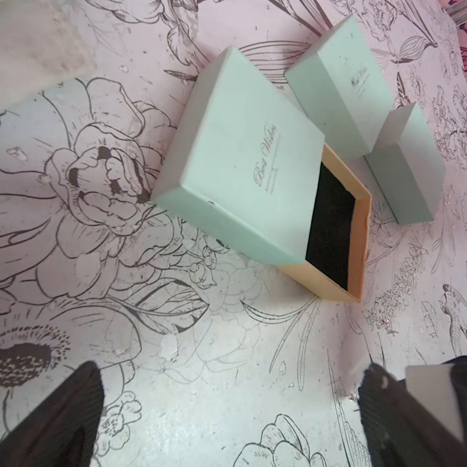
(1) are the fingers sitting to the left of the larger mint-green block at (336, 79)?
Solution: Yes
(2) Image-space vertical direction needed to move the pale mint block at (404, 161) onto the larger mint-green block at (336, 79): up or down?
Solution: Up
(3) Do the jaws appear to the left of the pale mint block at (404, 161)?
Solution: Yes
(4) Along the gripper's pointing axis, does a displacement of 30 centimeters bring the fingertips beyond the plane level with the larger mint-green block at (336, 79)?
Solution: Yes
